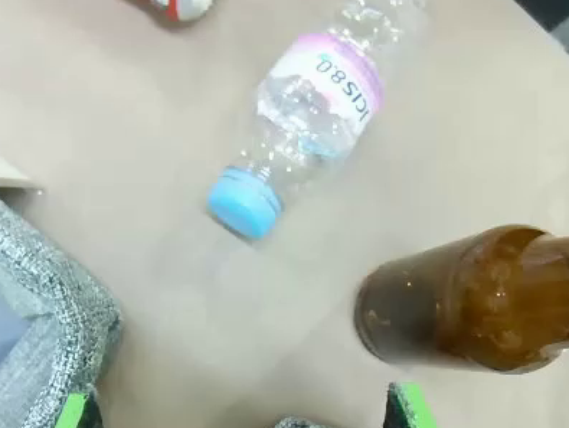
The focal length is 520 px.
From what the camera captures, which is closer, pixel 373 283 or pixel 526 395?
pixel 373 283

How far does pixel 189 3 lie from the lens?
0.25 m

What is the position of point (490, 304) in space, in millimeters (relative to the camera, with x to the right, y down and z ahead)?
(67, 28, 159)

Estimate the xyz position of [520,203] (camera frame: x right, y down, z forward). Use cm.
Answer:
(15.0, -0.9, 31.1)

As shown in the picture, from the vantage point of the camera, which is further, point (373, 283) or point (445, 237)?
point (445, 237)

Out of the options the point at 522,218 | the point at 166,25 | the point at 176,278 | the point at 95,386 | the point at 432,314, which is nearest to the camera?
the point at 432,314

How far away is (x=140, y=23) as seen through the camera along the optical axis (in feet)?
0.91

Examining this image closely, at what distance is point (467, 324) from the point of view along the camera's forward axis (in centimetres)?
16.8

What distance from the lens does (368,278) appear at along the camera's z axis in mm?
273

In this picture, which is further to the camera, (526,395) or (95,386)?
(526,395)

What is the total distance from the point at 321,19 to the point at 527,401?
262mm

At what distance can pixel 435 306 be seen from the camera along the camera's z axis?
0.614 ft

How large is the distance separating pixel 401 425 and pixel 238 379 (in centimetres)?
13.9

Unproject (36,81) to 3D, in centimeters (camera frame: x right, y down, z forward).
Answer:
(-13.1, -7.4, 25.5)

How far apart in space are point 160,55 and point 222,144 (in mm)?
62

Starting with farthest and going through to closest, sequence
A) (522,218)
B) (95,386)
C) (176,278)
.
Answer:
1. (522,218)
2. (176,278)
3. (95,386)

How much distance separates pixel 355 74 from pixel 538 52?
198mm

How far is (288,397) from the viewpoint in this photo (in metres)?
0.25

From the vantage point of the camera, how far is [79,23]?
268mm

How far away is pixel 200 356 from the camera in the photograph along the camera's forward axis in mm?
245

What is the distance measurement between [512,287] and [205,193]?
0.16 meters

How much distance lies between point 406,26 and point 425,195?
103 mm

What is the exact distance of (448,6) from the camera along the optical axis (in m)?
0.33
